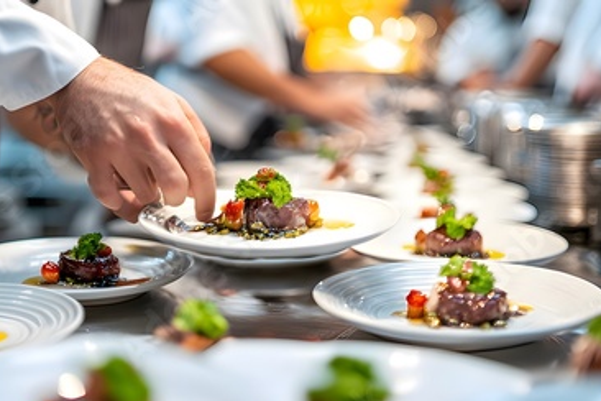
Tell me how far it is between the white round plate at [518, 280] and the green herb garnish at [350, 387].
54 cm
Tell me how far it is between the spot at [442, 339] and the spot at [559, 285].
20 cm
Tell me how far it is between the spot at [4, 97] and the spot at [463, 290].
49 cm
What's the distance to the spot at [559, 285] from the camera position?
143 cm
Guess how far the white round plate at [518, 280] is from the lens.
146 cm
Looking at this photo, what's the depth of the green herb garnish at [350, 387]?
97 cm
